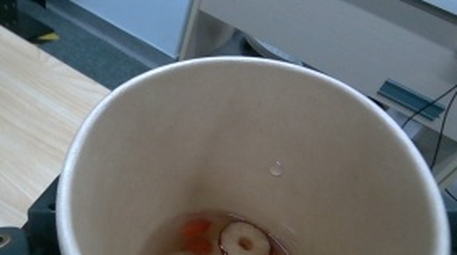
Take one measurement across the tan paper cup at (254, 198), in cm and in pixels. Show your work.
Physical span ≈ 7.4 cm
Edge pixels: (58, 197), (441, 200)
Span in pixels = √((441 - 58)² + (200 - 197)²) = 383 px
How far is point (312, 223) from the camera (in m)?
0.116
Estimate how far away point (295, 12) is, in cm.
128.9
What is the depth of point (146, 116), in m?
0.095
